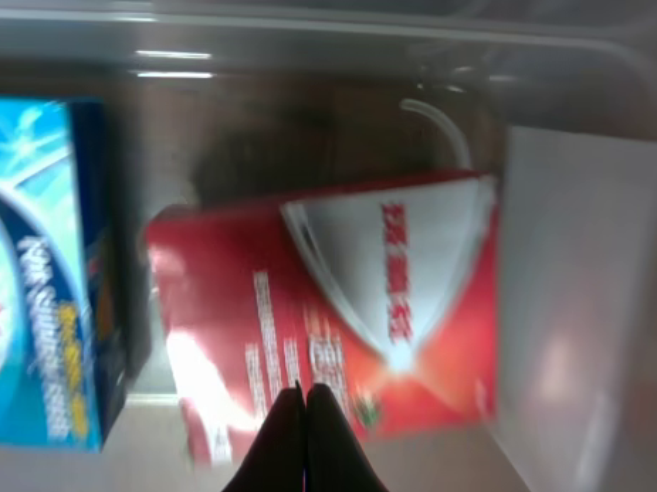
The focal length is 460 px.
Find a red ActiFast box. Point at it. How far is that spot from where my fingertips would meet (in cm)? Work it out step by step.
Where the fingertips would meet: pixel (302, 422), depth ≈ 9.5 cm
Red ActiFast box: pixel (328, 288), depth ≈ 11.5 cm
Forward = object depth - fingertip depth = 11.5 - 9.5 = 2.0 cm
Right of the fingertips ≈ 0.6 cm
Down from the fingertips ≈ -2.6 cm
Total distance = √(forward² + right² + down²) = √(2.0² + 0.6² + (-2.6)²) = 3.3 cm
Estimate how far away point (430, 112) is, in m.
0.140
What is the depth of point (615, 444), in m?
0.183
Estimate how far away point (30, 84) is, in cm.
13.3
